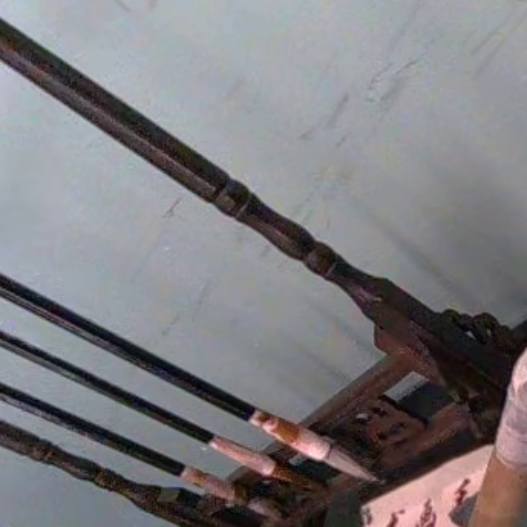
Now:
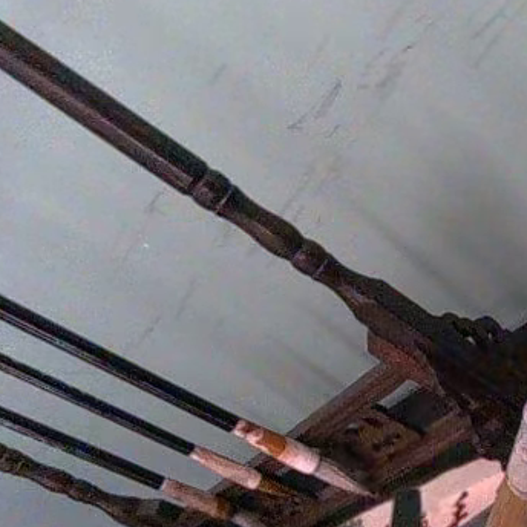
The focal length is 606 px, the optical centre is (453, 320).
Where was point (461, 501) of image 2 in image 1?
[463, 488]
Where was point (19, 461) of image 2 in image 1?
[48, 451]
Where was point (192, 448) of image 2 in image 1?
[211, 436]
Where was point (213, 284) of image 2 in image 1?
[228, 284]
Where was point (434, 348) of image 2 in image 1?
[436, 342]
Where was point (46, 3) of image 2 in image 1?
[78, 26]
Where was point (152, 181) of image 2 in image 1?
[176, 189]
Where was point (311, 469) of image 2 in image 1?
[322, 456]
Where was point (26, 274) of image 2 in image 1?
[52, 276]
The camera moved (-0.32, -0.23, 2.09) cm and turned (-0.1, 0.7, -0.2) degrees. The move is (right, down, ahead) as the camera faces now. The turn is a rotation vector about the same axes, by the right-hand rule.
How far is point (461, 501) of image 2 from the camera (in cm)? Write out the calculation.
In image 1: (463, 488)
Lens distortion: small
Corrected for the turn = (463, 488) rotated by (0.1, -0.7, 0.2) degrees = (455, 487)
Parallax in y = 487 - 501 = -14 px
Pixels from centre = 487 - 320 = 167 px
Depth = (focal length · move down - pixels from centre · move ahead) / parallax = (606 · (-0.23) - 167 · 2.09) / (-14) = (-139.38 - 349.03) / (-14) = -488.41 / (-14) = 34.9 cm
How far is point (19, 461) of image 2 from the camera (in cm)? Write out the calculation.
In image 1: (48, 451)
Lens distortion: too large to triangulate
Depth by eye ≈ 34.1 cm
